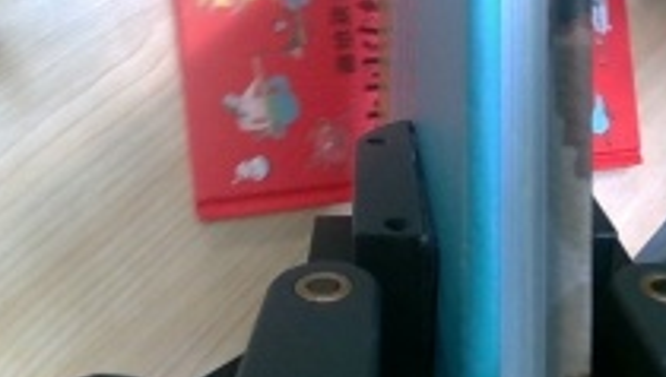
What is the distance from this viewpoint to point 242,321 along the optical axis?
0.318 meters

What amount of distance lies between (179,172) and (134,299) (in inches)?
2.27

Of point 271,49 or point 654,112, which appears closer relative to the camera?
point 271,49

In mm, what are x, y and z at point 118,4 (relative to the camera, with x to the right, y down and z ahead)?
(-91, -79, 301)

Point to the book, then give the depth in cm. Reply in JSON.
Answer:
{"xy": [515, 109], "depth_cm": 6.3}

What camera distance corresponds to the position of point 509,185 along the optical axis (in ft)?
0.208

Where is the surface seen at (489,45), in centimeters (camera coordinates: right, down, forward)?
(1.5, -1.3, 6.3)

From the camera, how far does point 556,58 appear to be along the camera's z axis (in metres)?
0.063

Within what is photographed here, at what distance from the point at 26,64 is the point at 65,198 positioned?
0.186 ft

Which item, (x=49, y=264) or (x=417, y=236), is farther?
(x=49, y=264)

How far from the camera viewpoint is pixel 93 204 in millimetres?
298

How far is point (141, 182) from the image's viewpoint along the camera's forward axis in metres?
0.304

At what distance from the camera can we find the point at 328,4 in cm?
31.8

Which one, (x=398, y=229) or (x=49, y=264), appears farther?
(x=49, y=264)

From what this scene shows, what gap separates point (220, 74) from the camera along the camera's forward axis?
30.3 cm

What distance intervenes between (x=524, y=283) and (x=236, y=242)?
26.1cm

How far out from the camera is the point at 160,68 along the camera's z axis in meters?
0.306

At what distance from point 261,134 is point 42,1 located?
0.343 ft
